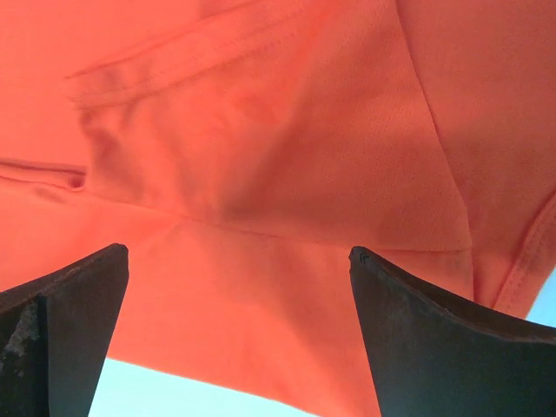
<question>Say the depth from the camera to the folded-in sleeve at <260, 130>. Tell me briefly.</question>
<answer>The depth of the folded-in sleeve at <260, 130> is 7 in.</answer>
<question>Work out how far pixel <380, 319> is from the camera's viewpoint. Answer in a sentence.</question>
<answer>From the look of it, pixel <380, 319> is 5 in from the camera.</answer>
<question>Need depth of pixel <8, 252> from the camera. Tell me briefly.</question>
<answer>The camera is separated from pixel <8, 252> by 9 in.</answer>
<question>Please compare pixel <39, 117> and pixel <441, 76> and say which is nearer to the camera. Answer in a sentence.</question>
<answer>Of pixel <39, 117> and pixel <441, 76>, nearest the camera position is pixel <441, 76>.</answer>
